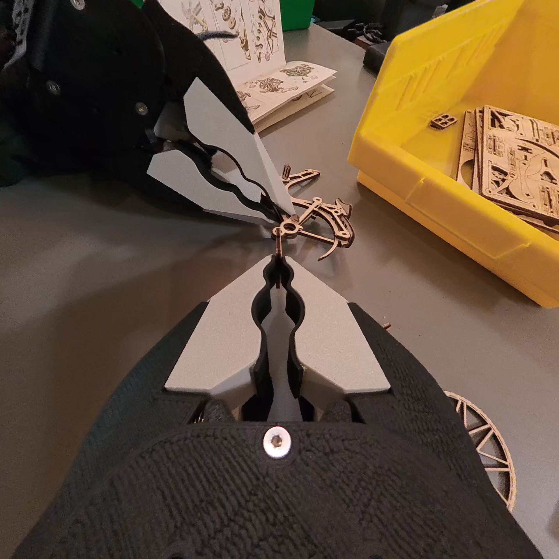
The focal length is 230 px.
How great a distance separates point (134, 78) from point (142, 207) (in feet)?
0.328

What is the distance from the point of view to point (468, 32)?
205 millimetres

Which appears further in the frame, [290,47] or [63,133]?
[290,47]

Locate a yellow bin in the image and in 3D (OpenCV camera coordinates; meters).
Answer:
[423, 187], at (0.106, -0.068, 0.173)

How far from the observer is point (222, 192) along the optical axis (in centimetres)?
16.2

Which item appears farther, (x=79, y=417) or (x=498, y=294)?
(x=498, y=294)

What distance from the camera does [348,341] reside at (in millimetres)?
79

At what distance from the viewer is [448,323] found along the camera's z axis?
0.174 m

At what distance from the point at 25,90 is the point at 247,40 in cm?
26.4

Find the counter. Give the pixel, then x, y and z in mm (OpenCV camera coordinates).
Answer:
(90, 242), at (-148, -29, 184)

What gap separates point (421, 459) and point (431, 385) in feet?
0.076

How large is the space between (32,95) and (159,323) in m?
0.142

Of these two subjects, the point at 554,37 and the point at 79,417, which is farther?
the point at 554,37

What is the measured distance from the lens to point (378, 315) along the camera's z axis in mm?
173

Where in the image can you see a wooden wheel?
(484, 447)

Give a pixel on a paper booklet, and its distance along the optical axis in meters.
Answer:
(290, 81), 0.284 meters

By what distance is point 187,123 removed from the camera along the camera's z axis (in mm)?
139

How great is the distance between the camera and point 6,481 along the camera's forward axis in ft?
0.388

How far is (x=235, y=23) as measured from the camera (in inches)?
10.52

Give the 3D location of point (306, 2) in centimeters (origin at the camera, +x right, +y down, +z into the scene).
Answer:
(4.1, -42.4, 35.9)

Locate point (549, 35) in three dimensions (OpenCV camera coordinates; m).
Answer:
(0.292, -0.264, 0.254)
